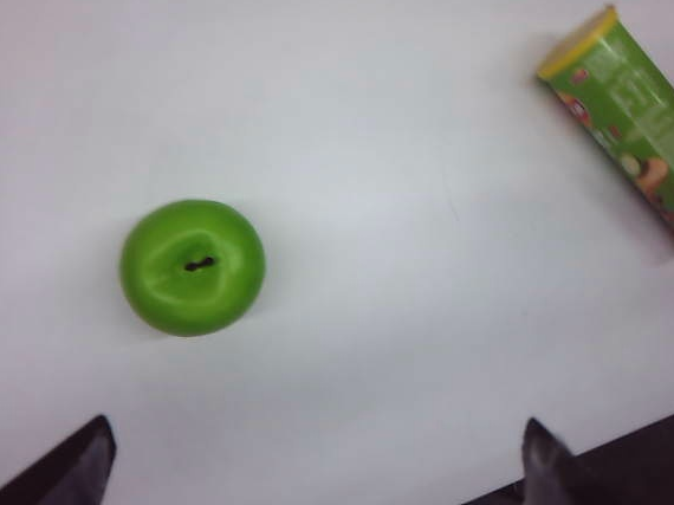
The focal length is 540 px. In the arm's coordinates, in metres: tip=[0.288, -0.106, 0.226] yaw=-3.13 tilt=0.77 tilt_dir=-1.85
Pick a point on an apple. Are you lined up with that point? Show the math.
Apple: at (193, 267)
Where the gripper would land, going straight down: (239, 367)
Error right in the picture ~ -0.032 m
Error up in the picture ~ 0.055 m
Picture right, in the arm's axes = (cos(yaw), sin(yaw)) = (cos(-3.13), sin(-3.13)) = (-1.000, -0.012)
Picture up, in the arm's axes = (-sin(yaw), cos(yaw)) = (0.012, -1.000)
Move = error right * picture right + error up * picture up = -0.032 * (-1.000, -0.012) + 0.055 * (0.012, -1.000) = (0.033, -0.055) m
Target = tip + move = (0.288, -0.106) + (0.033, -0.055) = (0.321, -0.161) m
Distance to move = sqrt(0.033**2 + (-0.055)**2) = 0.064 m
Lined up (within 0.02 m)? 0.064 >= 0.02, so no
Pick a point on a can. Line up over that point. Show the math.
Can: at (647, 133)
Where the gripper would land, going straight down: (239, 367)
Error right in the picture ~ 0.285 m
Error up in the picture ~ 0.177 m
Picture right, in the arm's axes = (cos(yaw), sin(yaw)) = (cos(-3.13), sin(-3.13)) = (-1.000, -0.012)
Picture up, in the arm's axes = (-sin(yaw), cos(yaw)) = (0.012, -1.000)
Move = error right * picture right + error up * picture up = 0.285 * (-1.000, -0.012) + 0.177 * (0.012, -1.000) = (-0.283, -0.180) m
Target = tip + move = (0.288, -0.106) + (-0.283, -0.180) = (0.005, -0.286) m
Distance to move = sqrt((-0.283)**2 + (-0.180)**2) = 0.335 m
Lined up already (within 0.02 m)? 0.335 >= 0.02, so no
